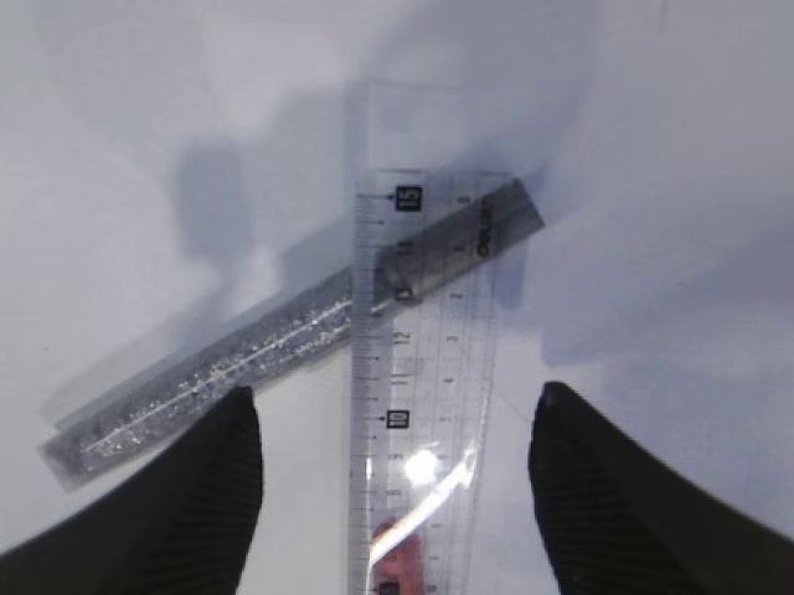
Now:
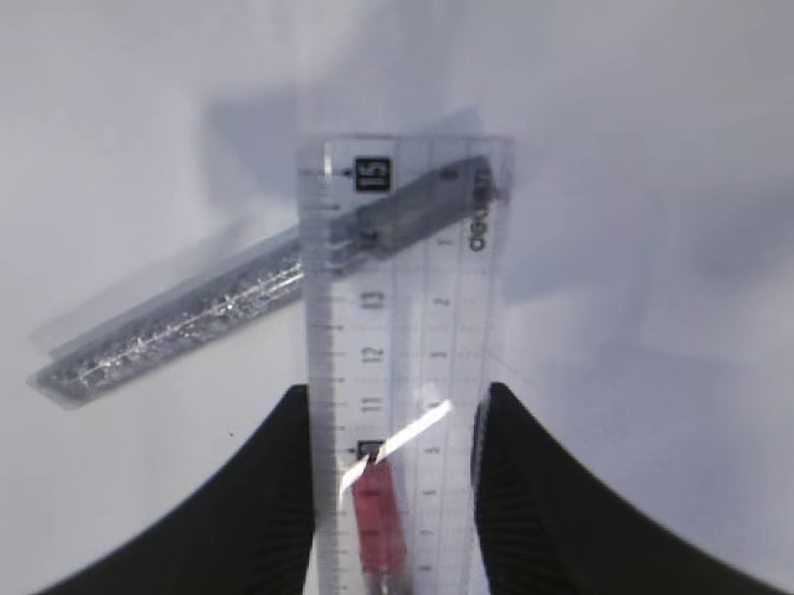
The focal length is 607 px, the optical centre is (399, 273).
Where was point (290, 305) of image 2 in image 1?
[312, 363]
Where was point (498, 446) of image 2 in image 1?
on the gripper
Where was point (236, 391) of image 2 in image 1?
hidden
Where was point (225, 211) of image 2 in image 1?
[239, 265]
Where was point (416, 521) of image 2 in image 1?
out of view
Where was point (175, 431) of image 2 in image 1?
hidden
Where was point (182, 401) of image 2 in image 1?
hidden
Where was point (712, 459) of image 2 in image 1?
hidden
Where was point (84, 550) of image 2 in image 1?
out of view
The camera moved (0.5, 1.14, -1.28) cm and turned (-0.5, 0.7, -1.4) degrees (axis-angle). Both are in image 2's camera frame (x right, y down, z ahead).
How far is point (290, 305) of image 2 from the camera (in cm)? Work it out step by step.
Match in image 1: (312, 363)
Lens distortion: small
With the camera's turn undone = (312, 363) rotated by (0.5, -0.7, 1.4) degrees = (302, 356)
Parallax in y = 356 - 305 = 51 px
Pixels from centre = 356 - 273 = 83 px
Depth = (focal length * move down - pixels from centre * move ahead) / parallax = (607 * 1.14 - 83 * (-1.28)) / 51 = (691.98 - (-106.24)) / 51 = 798.22 / 51 = 15.7 cm
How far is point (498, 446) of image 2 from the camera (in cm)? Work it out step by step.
Match in image 1: it moves with the camera, so can't triangulate
Estimated depth ≈ 9.7 cm
